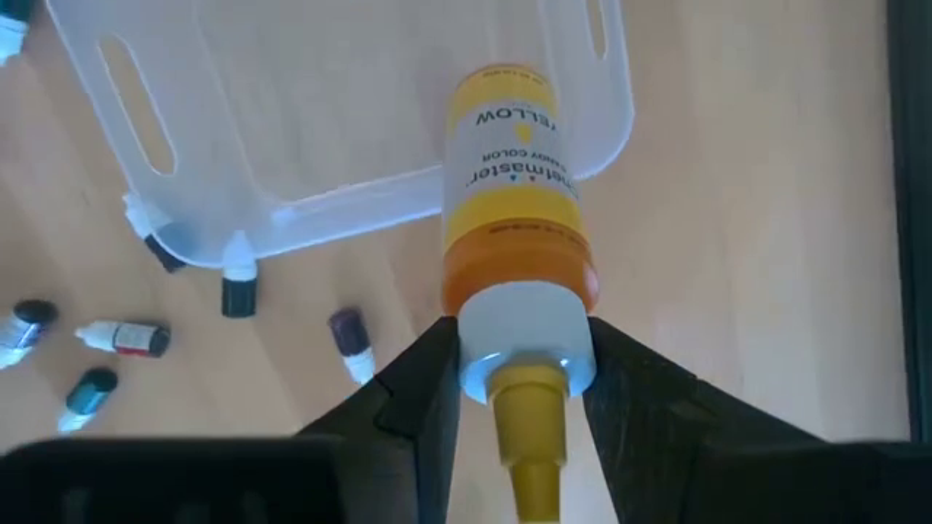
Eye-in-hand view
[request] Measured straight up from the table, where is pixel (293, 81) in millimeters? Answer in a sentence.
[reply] It's 0 millimetres up.
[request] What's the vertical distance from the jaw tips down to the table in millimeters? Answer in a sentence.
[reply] The tips are 165 millimetres up.
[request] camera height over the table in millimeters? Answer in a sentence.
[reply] The camera is at 264 millimetres.
